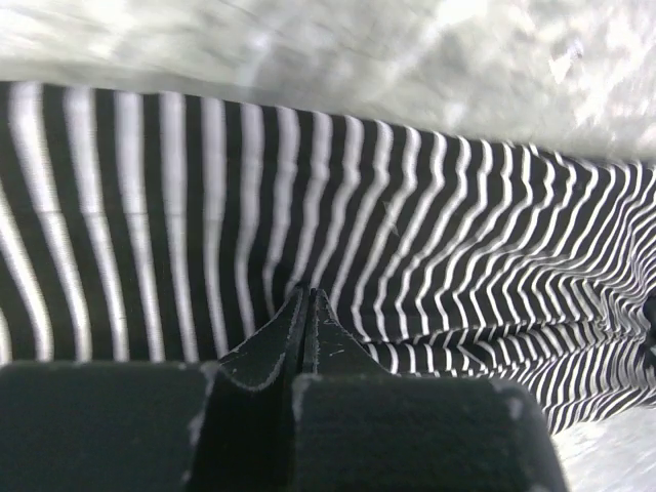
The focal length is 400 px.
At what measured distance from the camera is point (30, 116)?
3.83 inches

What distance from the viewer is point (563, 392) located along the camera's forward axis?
244 millimetres

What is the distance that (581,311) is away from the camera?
0.22 meters

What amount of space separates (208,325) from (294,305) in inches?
1.62

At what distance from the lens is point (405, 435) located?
0.100 feet

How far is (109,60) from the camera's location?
9.9cm

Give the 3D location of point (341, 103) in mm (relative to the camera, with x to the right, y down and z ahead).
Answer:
(5, -45, 125)

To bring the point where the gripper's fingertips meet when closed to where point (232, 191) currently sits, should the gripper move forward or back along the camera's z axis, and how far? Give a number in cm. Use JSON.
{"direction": "back", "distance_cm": 2.4}

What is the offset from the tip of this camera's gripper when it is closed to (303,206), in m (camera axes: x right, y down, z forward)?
(-0.002, -0.032, -0.012)

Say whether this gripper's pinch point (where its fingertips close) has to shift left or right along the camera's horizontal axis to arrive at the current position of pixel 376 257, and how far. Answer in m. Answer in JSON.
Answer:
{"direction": "right", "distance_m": 0.026}

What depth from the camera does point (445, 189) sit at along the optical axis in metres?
0.15

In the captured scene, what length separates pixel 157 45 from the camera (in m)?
0.10

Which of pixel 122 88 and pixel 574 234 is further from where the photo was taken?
pixel 574 234

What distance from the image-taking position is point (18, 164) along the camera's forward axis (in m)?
0.10

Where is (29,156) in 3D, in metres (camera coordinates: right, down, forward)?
(-0.077, -0.024, 0.103)

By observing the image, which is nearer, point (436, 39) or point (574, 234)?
point (436, 39)

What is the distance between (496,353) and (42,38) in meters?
0.21

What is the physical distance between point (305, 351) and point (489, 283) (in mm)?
131

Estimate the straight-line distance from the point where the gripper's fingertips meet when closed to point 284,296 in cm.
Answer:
1.0

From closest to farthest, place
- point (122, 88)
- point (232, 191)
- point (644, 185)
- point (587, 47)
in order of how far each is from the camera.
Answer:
point (122, 88)
point (232, 191)
point (587, 47)
point (644, 185)

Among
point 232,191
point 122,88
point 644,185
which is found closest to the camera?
point 122,88

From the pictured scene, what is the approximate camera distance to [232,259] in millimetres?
136

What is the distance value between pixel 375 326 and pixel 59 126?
13.1 cm

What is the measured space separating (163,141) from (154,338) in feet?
0.22

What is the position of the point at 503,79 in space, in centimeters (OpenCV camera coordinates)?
(6.3, -6.0, 14.1)
